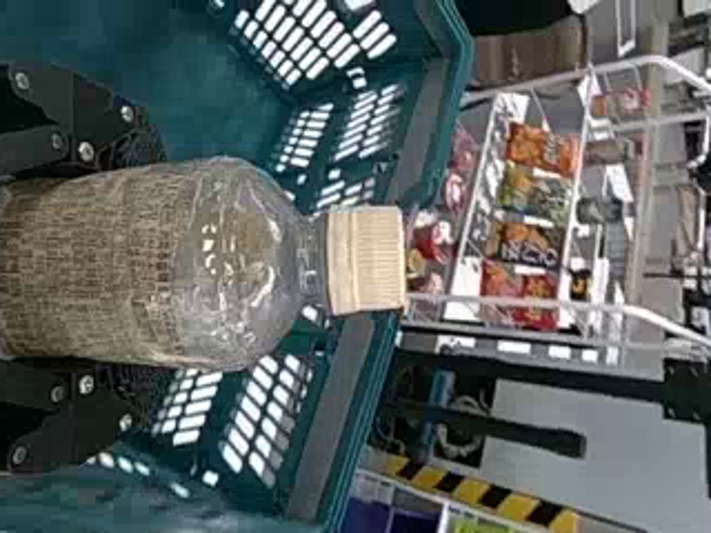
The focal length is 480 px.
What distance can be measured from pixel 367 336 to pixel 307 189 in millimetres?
189

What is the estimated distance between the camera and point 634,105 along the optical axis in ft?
4.025

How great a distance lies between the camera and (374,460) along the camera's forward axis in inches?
89.13

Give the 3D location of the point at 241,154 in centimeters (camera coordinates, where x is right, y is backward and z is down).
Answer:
(-12.9, -53.7, -12.6)

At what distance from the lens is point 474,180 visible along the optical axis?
1.361m

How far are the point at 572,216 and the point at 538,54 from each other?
1409 mm

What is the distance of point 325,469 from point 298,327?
4.51 inches

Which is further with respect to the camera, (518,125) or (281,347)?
(518,125)

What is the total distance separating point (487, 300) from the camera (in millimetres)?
1181

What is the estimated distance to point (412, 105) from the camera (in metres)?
0.439

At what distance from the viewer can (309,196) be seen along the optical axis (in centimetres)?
46.8

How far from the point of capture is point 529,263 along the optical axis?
1.403 meters

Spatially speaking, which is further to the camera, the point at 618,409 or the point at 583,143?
the point at 618,409

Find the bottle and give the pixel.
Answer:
(132, 267)

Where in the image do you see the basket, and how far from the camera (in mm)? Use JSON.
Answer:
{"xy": [165, 65], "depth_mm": 462}

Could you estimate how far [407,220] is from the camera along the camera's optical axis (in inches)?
14.95

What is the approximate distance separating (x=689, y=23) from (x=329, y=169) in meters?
5.965

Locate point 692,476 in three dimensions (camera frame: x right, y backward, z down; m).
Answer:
(1.051, -1.526, 0.657)

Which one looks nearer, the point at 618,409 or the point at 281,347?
the point at 281,347
